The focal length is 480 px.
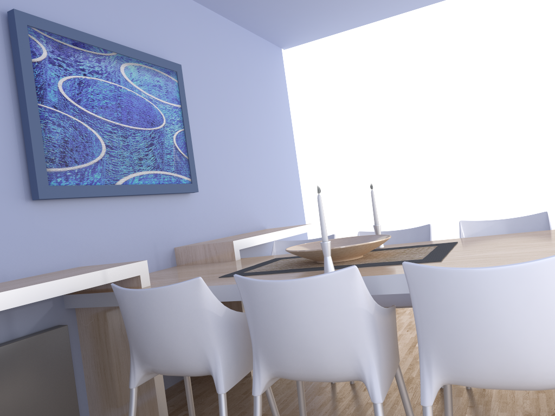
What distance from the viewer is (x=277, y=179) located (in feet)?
15.2

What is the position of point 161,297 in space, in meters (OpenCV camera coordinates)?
(-0.41, 0.32, 1.72)

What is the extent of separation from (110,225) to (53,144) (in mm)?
556

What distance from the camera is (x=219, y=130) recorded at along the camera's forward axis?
3829mm

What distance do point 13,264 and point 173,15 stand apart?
215 centimetres

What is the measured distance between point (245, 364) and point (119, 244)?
1238 mm

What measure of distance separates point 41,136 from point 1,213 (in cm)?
41

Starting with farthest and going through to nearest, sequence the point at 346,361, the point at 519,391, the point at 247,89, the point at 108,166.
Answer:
the point at 247,89
the point at 108,166
the point at 519,391
the point at 346,361

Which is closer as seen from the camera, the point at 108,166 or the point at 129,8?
the point at 108,166

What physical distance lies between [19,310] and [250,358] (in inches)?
43.1

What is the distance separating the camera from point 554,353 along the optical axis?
4.02 feet

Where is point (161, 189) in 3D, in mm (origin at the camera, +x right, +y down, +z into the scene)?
(-727, -117, 3019)

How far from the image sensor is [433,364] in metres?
1.38

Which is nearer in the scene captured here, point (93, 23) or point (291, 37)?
point (93, 23)

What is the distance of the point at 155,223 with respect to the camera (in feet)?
9.96

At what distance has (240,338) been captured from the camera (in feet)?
6.09

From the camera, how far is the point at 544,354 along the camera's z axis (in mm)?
1230

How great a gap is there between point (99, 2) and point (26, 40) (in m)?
0.71

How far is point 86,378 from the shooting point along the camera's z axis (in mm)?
2417

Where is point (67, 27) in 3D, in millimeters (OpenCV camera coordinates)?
(-1100, -944, 2518)

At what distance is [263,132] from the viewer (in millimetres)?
4498

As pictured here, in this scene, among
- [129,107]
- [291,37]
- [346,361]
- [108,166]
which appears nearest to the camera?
[346,361]

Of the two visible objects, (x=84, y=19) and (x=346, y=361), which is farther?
(x=84, y=19)
